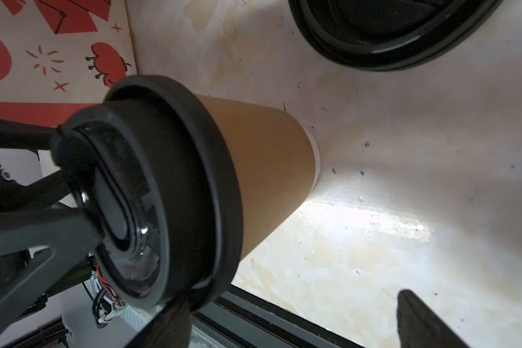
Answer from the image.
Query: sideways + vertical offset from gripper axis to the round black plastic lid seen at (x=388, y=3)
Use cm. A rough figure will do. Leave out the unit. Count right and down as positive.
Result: [4, -10]
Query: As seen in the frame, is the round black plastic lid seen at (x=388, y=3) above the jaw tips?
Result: yes
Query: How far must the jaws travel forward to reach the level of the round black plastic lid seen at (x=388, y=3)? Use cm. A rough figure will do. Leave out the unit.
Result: 7
